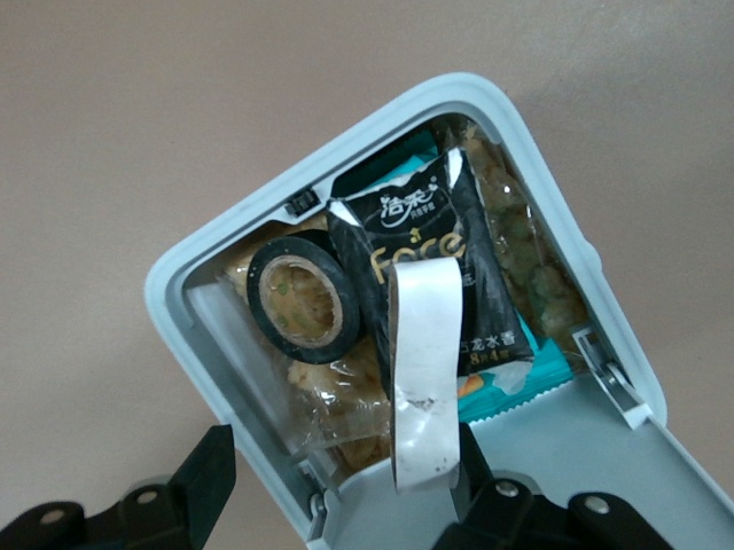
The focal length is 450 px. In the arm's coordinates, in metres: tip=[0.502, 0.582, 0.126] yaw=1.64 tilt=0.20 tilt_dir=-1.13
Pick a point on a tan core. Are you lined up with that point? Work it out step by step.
Tan core: pixel (302, 301)
Where the gripper would land: (355, 404)
Offset right in the picture ≈ -0.021 m
Offset up in the picture ≈ 0.046 m
Picture right, in the arm's axes = (cos(yaw), sin(yaw)) = (cos(1.64), sin(1.64)) = (-0.069, 0.998)
Picture up, in the arm's axes = (-sin(yaw), cos(yaw)) = (-0.998, -0.069)
Move = offset right × picture right + offset up × picture up = -0.021 × (-0.069, 0.998) + 0.046 × (-0.998, -0.069) = (-0.044, -0.024) m
Goal = tip + move = (0.502, 0.582) + (-0.044, -0.024) = (0.458, 0.558) m
Length of the move = √((-0.044)² + (-0.024)²) = 0.050 m
Lined up (within 0.02 m)? 0.050 ≥ 0.02, so no
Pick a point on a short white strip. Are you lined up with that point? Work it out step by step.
Short white strip: pixel (424, 366)
Where the gripper would land: (355, 404)
Offset right in the picture ≈ 0.032 m
Offset up in the picture ≈ 0.040 m
Picture right, in the arm's axes = (cos(yaw), sin(yaw)) = (cos(1.64), sin(1.64)) = (-0.069, 0.998)
Picture up, in the arm's axes = (-sin(yaw), cos(yaw)) = (-0.998, -0.069)
Move = offset right × picture right + offset up × picture up = 0.032 × (-0.069, 0.998) + 0.040 × (-0.998, -0.069) = (-0.042, 0.029) m
Goal = tip + move = (0.502, 0.582) + (-0.042, 0.029) = (0.460, 0.611) m
Length of the move = √((-0.042)² + 0.029²) = 0.051 m
Lined up (within 0.02 m)? 0.051 ≥ 0.02, so no
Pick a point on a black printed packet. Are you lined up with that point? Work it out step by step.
Black printed packet: pixel (424, 245)
Where the gripper would land: (355, 404)
Offset right in the picture ≈ 0.030 m
Offset up in the picture ≈ 0.071 m
Picture right, in the arm's axes = (cos(yaw), sin(yaw)) = (cos(1.64), sin(1.64)) = (-0.069, 0.998)
Picture up, in the arm's axes = (-sin(yaw), cos(yaw)) = (-0.998, -0.069)
Move = offset right × picture right + offset up × picture up = 0.030 × (-0.069, 0.998) + 0.071 × (-0.998, -0.069) = (-0.073, 0.025) m
Goal = tip + move = (0.502, 0.582) + (-0.073, 0.025) = (0.429, 0.607) m
Length of the move = √((-0.073)² + 0.025²) = 0.077 m
Lined up (within 0.02 m)? 0.077 ≥ 0.02, so no
